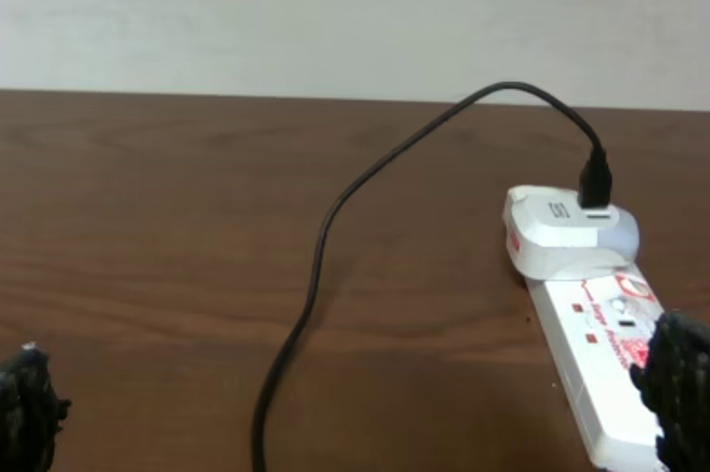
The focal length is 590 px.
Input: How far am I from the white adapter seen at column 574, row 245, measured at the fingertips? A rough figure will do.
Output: 0.26 m.
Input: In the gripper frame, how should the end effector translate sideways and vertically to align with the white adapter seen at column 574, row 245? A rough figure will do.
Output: 0.13 m right and 0.10 m down.
